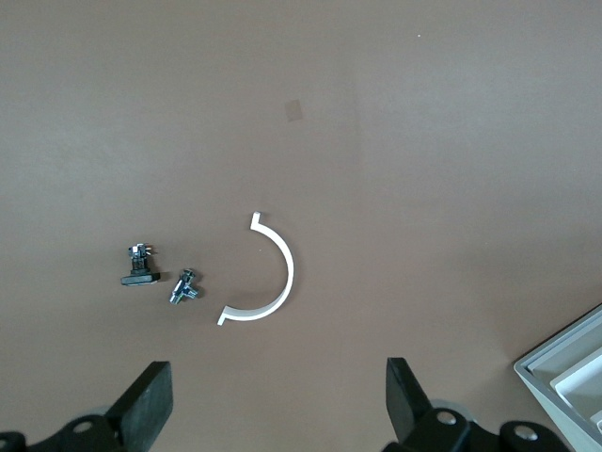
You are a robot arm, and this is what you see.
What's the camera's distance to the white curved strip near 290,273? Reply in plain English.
The white curved strip near 290,273 sits 58.7 centimetres from the camera.

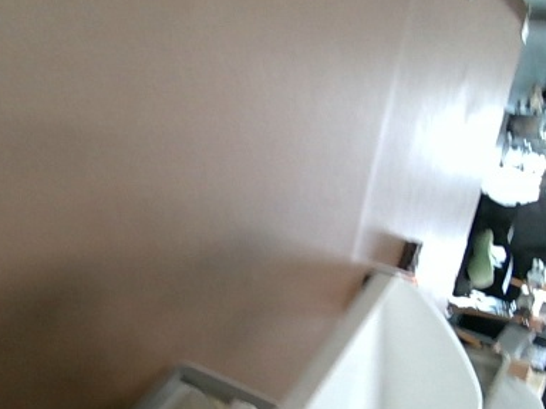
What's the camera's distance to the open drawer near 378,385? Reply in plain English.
The open drawer near 378,385 sits 40.4 centimetres from the camera.

